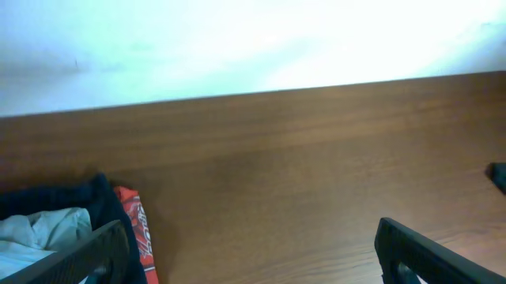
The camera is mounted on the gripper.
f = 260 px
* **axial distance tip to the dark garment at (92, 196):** 27 centimeters
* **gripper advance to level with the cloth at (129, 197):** 29 centimeters
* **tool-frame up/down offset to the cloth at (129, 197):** down 22 centimeters
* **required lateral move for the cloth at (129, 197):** left
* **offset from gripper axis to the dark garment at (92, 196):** left 27 centimeters, down 20 centimeters
